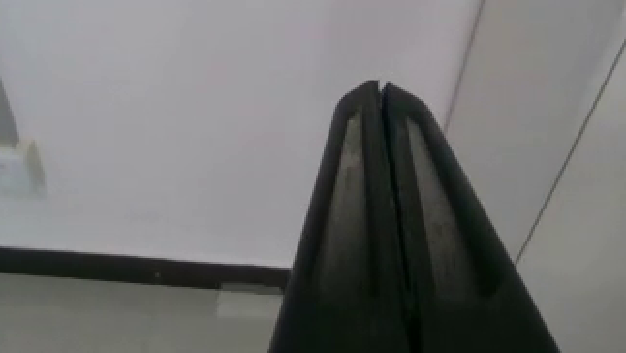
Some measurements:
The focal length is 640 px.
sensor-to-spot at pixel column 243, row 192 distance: 96.9 centimetres
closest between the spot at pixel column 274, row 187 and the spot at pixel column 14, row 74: the spot at pixel column 14, row 74
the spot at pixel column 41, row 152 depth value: 91.7 centimetres
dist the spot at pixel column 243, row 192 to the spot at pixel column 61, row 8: 37.1 centimetres
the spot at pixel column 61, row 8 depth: 74.6 centimetres
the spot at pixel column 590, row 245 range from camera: 55.6 centimetres
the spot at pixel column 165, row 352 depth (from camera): 105.9 centimetres
